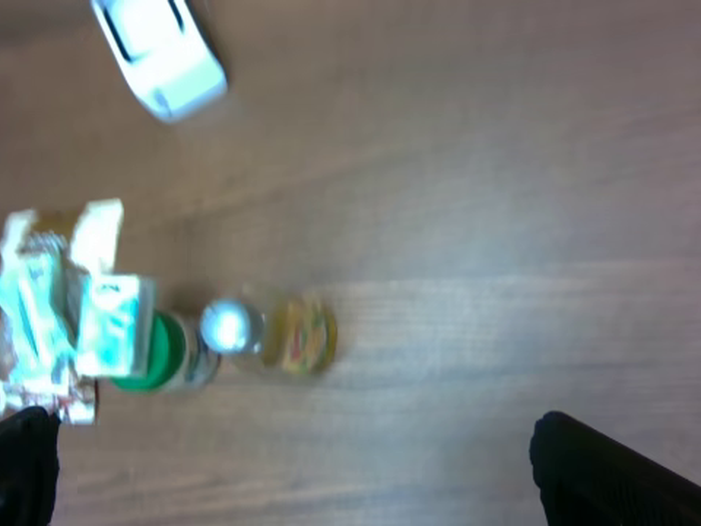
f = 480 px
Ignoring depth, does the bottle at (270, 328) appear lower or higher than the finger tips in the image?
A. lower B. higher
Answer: B
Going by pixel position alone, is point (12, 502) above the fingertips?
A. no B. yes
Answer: A
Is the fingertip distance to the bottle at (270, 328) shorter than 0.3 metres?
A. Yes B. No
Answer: A
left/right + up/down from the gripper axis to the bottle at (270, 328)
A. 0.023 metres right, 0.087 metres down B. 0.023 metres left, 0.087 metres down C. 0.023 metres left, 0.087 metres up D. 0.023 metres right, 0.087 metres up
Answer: B
